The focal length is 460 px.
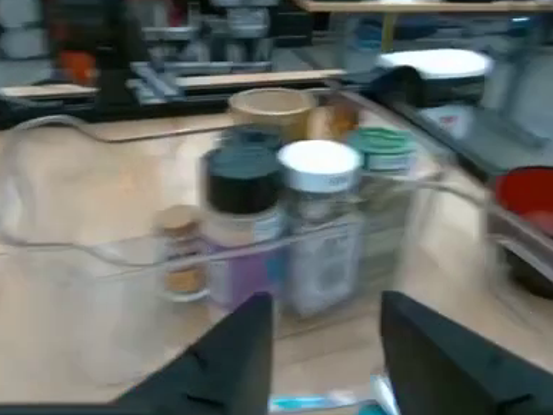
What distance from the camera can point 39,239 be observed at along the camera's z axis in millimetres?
387

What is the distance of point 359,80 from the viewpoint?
70.5cm

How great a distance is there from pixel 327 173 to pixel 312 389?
4.80 inches

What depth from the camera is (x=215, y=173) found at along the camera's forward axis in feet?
0.80

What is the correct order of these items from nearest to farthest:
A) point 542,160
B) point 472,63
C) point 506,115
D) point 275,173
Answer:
1. point 275,173
2. point 472,63
3. point 542,160
4. point 506,115

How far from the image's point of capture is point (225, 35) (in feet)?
7.04

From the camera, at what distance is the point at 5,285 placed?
336 millimetres

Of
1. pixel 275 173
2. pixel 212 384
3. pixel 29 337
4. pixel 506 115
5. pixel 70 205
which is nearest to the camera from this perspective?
pixel 212 384

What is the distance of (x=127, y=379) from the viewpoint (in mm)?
265

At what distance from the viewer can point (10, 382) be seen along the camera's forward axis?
0.26m

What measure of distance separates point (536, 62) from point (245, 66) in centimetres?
179.9

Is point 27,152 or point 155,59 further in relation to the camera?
point 155,59

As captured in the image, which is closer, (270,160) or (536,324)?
(270,160)

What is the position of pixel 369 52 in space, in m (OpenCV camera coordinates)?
(0.649, -1.080, 3.276)

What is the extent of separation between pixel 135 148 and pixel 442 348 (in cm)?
52.0

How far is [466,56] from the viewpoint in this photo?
194.9cm

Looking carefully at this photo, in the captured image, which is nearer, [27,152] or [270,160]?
[270,160]

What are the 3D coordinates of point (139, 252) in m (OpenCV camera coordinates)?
(-0.111, 0.037, 0.373)

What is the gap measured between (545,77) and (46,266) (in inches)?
168.26

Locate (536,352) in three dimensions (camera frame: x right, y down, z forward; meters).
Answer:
(0.165, 0.092, 0.286)

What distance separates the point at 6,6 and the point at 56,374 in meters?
2.55

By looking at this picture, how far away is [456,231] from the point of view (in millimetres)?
406
